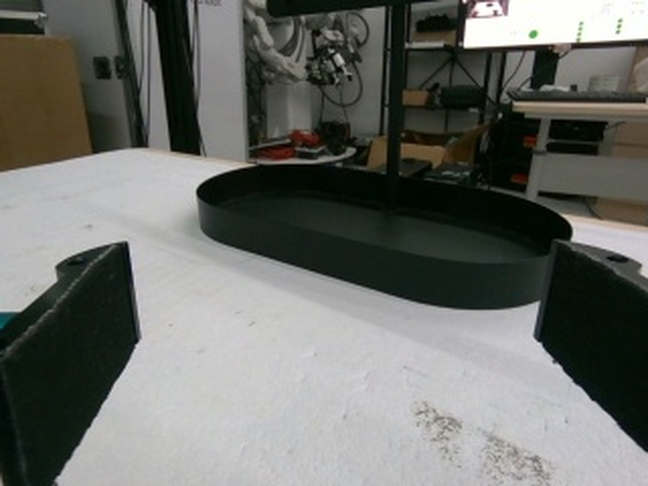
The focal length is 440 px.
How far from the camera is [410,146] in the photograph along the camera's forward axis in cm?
263.0

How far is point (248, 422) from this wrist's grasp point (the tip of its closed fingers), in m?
0.094

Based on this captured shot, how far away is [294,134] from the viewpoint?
10.163 feet

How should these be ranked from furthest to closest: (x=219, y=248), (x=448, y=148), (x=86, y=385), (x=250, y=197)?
(x=448, y=148) → (x=250, y=197) → (x=219, y=248) → (x=86, y=385)

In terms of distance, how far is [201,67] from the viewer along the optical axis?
2421mm

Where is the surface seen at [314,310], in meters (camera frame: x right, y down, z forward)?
(-0.006, 0.039, 0.252)

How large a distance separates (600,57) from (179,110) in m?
2.353

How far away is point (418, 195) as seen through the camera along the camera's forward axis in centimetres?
40.2

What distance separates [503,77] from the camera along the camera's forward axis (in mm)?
2896

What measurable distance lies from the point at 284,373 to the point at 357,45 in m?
3.484

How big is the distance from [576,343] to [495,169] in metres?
2.932

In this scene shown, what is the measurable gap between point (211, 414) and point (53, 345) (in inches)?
5.05

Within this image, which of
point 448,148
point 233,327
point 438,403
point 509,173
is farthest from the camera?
point 509,173

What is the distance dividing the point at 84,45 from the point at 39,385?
2612 mm

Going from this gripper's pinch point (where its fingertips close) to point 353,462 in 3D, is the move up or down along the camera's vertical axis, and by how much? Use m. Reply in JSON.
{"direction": "down", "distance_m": 0.072}

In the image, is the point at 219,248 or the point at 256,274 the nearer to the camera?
the point at 256,274

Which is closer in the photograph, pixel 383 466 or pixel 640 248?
pixel 383 466

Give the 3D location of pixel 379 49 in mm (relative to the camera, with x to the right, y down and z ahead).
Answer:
(415, -1463, 3359)

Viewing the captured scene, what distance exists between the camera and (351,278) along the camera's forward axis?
0.282 metres

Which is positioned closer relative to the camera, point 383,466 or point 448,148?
point 383,466

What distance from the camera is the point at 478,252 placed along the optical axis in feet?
1.082

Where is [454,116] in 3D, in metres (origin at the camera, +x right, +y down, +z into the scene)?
(0.906, -0.886, 3.152)

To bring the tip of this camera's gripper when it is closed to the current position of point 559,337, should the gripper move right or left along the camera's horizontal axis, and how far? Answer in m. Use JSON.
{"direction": "right", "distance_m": 0.047}

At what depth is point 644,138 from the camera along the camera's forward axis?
6.333 feet

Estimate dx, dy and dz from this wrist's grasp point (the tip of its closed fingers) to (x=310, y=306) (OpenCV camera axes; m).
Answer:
(-0.008, 0.031, 0.144)

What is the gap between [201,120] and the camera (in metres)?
2.521

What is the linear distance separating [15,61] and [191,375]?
2076 mm
